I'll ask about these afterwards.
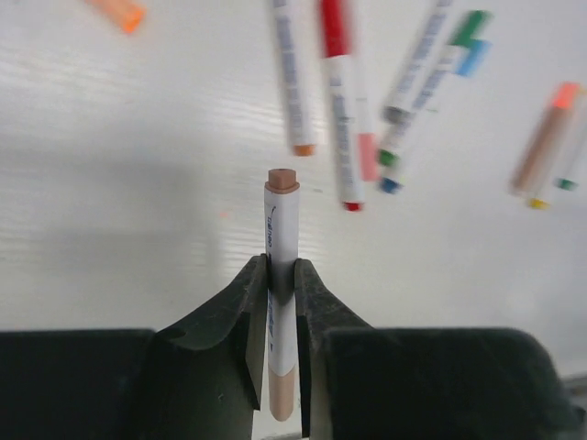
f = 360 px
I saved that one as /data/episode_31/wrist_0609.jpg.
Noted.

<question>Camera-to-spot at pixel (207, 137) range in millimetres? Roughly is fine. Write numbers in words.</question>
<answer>one hundred eighty-seven millimetres</answer>
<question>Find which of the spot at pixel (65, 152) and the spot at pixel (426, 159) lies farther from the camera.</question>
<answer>the spot at pixel (426, 159)</answer>
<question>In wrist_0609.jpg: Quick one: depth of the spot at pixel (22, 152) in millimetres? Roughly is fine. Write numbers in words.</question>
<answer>one hundred fifty-four millimetres</answer>
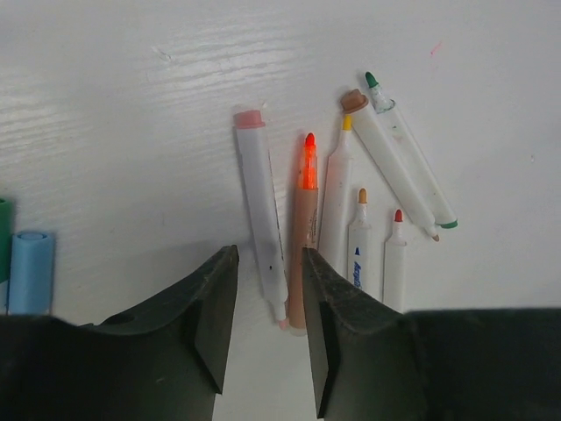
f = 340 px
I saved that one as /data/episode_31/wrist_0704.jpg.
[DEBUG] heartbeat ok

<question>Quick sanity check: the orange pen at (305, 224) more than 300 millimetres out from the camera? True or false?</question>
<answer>false</answer>
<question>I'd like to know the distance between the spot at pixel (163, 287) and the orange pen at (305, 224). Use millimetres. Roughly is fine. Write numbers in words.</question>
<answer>seventy-three millimetres</answer>
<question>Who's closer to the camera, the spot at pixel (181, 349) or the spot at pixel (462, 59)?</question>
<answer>the spot at pixel (181, 349)</answer>
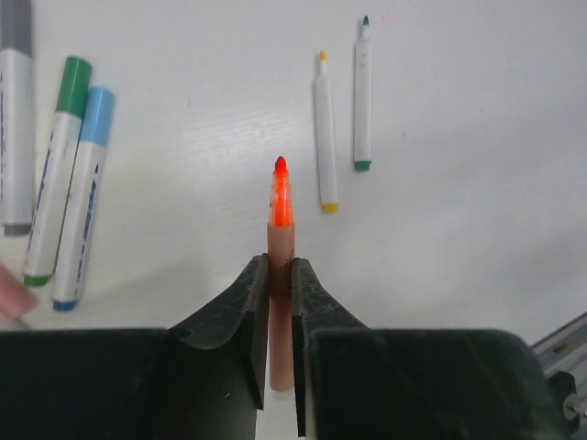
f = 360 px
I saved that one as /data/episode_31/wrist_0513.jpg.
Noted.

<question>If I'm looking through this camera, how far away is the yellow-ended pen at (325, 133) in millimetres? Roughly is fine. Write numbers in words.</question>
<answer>two hundred fifty-five millimetres</answer>
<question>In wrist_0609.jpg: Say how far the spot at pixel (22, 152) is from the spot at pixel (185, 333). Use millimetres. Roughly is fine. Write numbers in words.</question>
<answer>one hundred thirty-seven millimetres</answer>
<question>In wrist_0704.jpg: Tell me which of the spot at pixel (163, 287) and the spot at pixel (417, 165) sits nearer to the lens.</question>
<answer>the spot at pixel (163, 287)</answer>
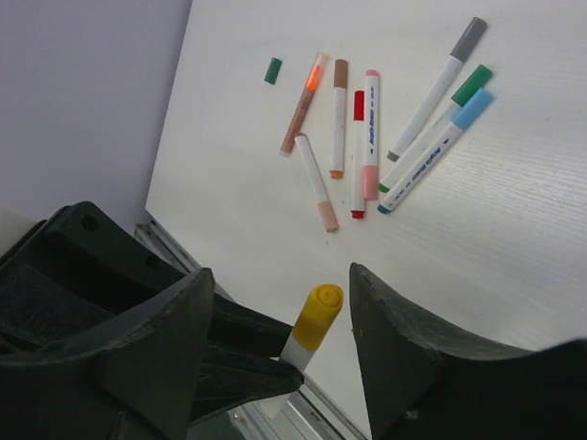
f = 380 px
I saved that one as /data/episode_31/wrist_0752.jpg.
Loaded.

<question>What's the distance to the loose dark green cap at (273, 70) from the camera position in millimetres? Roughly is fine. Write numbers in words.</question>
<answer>four hundred sixty-eight millimetres</answer>
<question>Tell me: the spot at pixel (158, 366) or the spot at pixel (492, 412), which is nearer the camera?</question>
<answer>the spot at pixel (492, 412)</answer>
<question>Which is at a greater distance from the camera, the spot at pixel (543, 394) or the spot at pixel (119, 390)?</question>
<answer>the spot at pixel (119, 390)</answer>
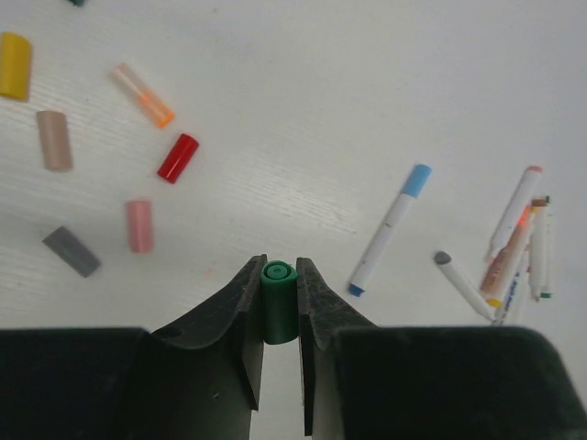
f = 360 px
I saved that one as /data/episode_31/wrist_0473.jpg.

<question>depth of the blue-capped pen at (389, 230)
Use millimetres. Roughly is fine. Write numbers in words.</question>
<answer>two hundred ninety-one millimetres</answer>
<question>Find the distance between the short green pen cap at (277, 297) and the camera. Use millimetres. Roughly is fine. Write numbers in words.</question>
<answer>one hundred twenty millimetres</answer>
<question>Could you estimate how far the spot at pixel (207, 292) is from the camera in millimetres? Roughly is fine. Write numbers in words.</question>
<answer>two hundred forty-one millimetres</answer>
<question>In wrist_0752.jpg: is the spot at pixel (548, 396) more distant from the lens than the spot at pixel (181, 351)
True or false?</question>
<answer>false</answer>
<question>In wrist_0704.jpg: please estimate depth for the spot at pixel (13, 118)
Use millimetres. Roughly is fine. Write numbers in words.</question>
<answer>one hundred eighteen millimetres</answer>
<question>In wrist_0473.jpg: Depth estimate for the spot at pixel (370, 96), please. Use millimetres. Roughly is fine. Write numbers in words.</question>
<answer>two hundred seventy-seven millimetres</answer>
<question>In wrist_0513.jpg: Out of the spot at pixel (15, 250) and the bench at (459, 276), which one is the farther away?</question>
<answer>the bench at (459, 276)</answer>
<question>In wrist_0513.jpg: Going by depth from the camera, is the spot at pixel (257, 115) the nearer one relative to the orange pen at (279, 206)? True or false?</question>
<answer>false</answer>
